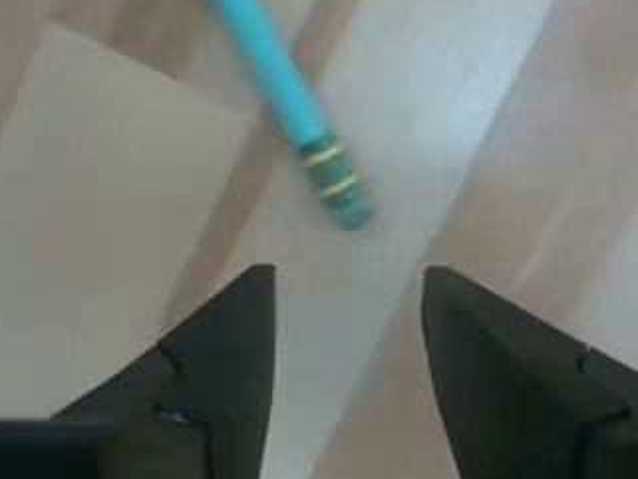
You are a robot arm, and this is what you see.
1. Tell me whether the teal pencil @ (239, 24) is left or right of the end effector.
left
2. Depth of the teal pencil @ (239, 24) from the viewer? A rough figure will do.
5 inches
